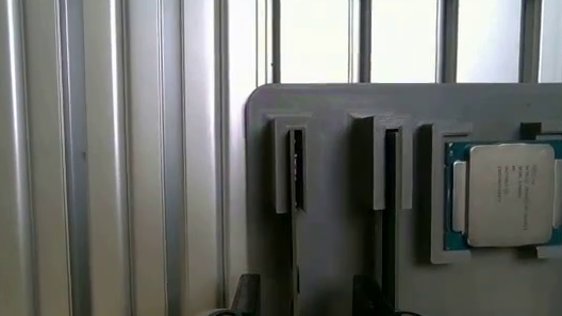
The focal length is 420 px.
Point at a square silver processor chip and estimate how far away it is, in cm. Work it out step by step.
Pixel: (511, 177)
Edges: (510, 245), (511, 143)
Apparent span = sqrt((511 - 510)**2 + (245 - 143)**2) = 102 px
True span ~ 4.2 cm
Depth = focal length * true span / apparent span = 420 * 4.2 / 102 = 17.3 cm
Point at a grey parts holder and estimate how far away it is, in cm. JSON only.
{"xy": [368, 161], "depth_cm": 16.1}
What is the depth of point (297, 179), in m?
0.156
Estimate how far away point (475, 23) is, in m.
0.187
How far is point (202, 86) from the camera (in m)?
0.179
